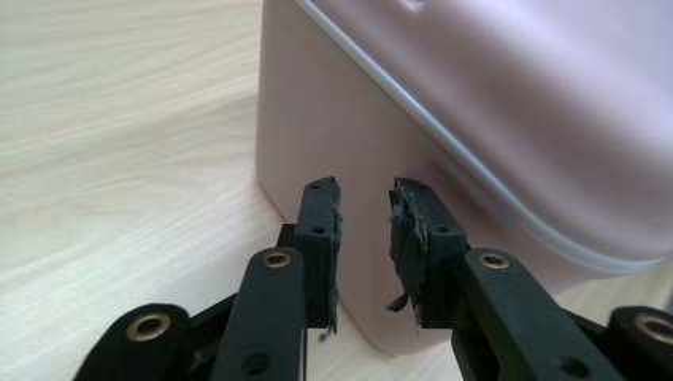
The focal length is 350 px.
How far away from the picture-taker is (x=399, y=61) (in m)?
0.087

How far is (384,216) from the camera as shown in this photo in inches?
4.59

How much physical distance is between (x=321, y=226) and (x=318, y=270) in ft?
0.034

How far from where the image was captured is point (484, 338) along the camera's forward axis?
0.067 metres

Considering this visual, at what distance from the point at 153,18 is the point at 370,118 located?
0.287 meters

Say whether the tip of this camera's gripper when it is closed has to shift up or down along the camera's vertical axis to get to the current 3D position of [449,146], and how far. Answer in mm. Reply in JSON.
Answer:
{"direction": "up", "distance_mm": 18}

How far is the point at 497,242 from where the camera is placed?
86 mm

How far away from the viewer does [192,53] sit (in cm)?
28.1

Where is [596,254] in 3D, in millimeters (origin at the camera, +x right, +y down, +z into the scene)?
(55, 14, 73)

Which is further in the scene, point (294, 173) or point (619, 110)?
point (294, 173)

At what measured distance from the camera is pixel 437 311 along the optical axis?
3.11 inches

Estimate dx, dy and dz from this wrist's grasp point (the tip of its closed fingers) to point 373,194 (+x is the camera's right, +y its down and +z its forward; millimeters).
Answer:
(3, -6, 6)

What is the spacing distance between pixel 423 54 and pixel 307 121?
0.074 metres

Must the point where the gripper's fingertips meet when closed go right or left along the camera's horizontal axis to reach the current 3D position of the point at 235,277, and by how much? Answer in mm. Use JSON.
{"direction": "left", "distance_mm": 63}

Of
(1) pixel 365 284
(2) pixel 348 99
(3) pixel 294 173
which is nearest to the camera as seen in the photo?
(2) pixel 348 99

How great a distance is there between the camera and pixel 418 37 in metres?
0.083

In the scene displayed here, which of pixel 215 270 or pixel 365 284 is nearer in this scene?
pixel 365 284

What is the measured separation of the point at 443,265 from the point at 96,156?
0.216 meters

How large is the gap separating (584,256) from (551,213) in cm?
1.2

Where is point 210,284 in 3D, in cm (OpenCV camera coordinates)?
(-6.5, 4.9, 17.8)

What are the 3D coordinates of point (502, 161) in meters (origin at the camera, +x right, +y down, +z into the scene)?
(0.037, -0.007, 0.077)

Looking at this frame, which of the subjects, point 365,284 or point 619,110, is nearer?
point 619,110

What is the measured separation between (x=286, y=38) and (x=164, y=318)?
0.109m

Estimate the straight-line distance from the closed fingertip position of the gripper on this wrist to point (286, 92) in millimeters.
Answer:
75

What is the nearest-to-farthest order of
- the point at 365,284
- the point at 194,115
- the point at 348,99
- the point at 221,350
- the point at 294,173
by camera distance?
the point at 221,350 < the point at 348,99 < the point at 365,284 < the point at 294,173 < the point at 194,115

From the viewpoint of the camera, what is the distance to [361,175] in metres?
0.124

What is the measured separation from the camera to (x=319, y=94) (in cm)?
12.7
